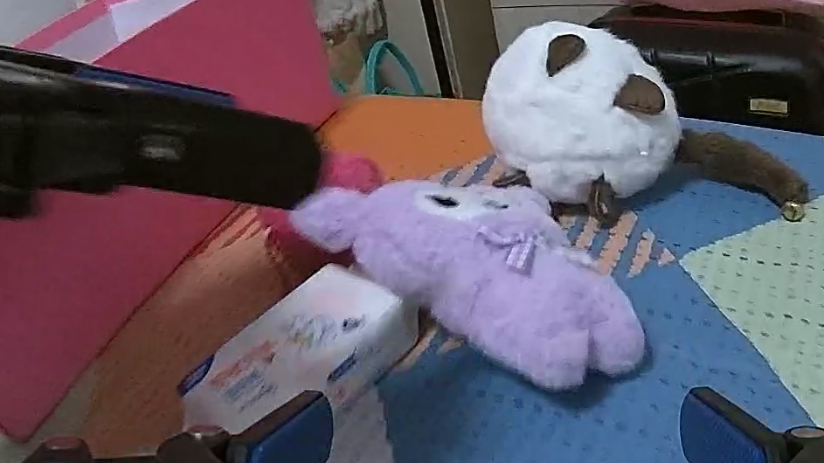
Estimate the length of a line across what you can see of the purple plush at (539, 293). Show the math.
Actual span ≈ 10.2 cm
Edge pixels: (378, 188), (642, 360)
Apparent span = √((642 - 378)² + (360 - 188)²) = 315 px
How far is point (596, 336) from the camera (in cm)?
18.2
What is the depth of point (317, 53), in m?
0.377
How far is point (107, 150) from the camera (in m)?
0.091
